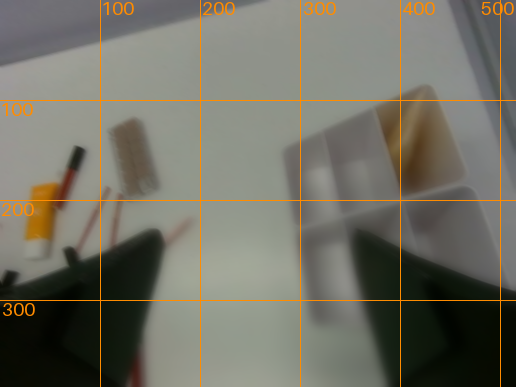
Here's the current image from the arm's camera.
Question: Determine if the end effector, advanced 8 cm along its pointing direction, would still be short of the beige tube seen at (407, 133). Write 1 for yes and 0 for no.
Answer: 1

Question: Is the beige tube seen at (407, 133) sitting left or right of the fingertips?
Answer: Right

